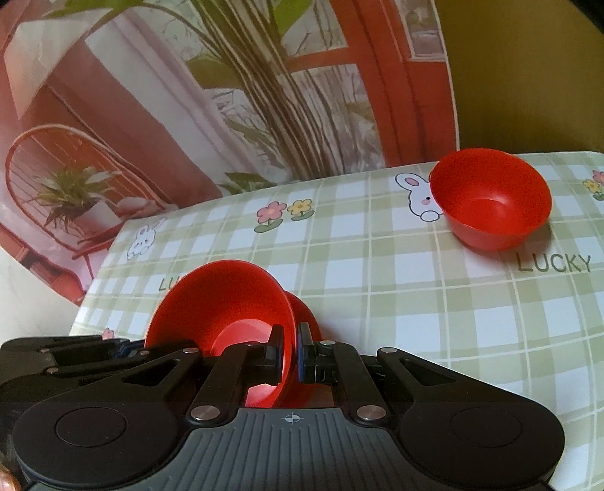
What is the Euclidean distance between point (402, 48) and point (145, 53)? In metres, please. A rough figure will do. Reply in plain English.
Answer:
About 0.30 m, straight-line.
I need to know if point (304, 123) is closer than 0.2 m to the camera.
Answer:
No.
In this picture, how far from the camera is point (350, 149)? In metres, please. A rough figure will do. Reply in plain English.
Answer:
Approximately 0.36 m.
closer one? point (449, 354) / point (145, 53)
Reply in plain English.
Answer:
Point (449, 354) is the nearer one.
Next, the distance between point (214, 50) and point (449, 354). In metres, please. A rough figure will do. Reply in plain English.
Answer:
approx 0.38 m
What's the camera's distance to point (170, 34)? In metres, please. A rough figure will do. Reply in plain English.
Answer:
I'd say 0.23 m.
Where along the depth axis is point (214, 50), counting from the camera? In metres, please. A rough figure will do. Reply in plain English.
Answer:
0.25 m, roughly.
